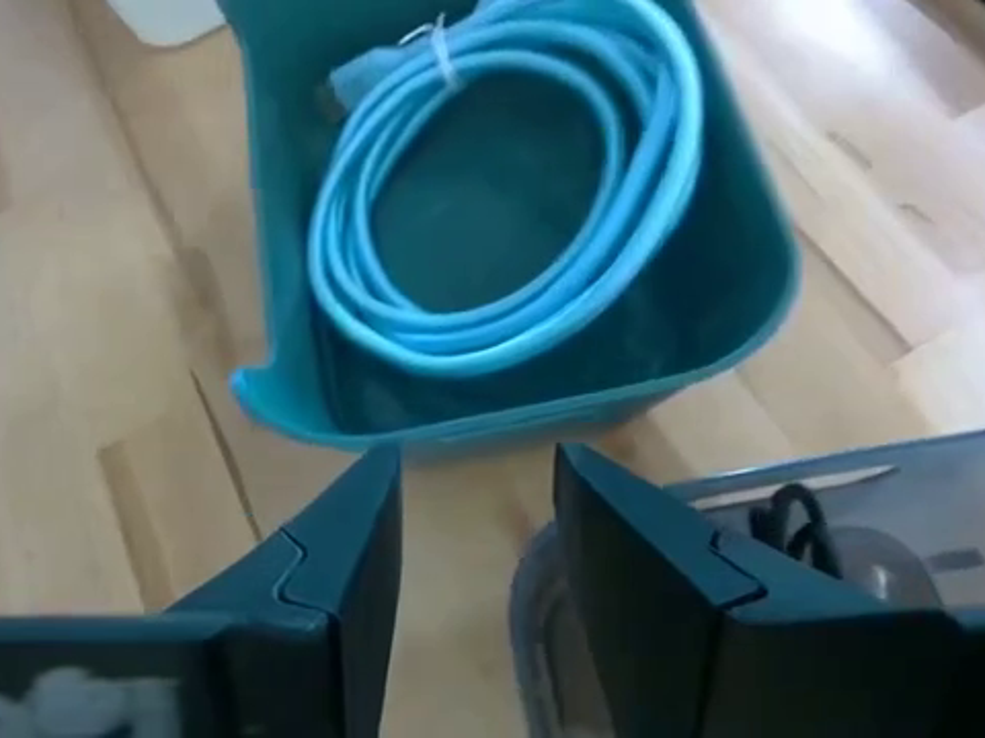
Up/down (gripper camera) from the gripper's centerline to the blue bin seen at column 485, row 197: up
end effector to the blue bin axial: 175 millimetres
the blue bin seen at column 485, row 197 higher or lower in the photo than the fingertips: higher
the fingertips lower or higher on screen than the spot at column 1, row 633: higher
